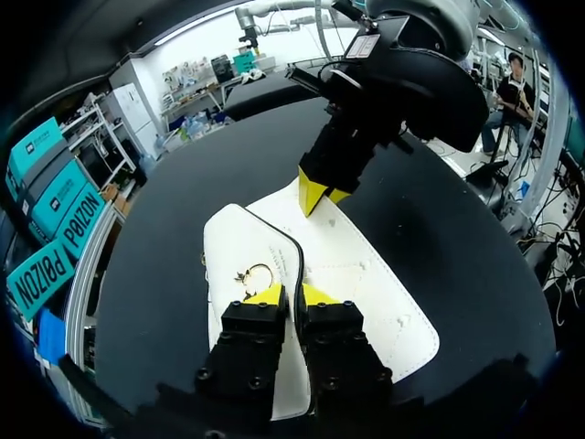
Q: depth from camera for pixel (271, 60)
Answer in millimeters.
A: 3433 millimeters.
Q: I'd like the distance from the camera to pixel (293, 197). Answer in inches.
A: 7.3 inches.
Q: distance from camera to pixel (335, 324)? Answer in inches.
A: 2.8 inches.
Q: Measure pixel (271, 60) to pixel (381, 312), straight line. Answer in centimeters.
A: 504.7 centimeters.
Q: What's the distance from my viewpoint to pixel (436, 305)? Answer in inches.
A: 4.9 inches.
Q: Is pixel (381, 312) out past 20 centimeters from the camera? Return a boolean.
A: False
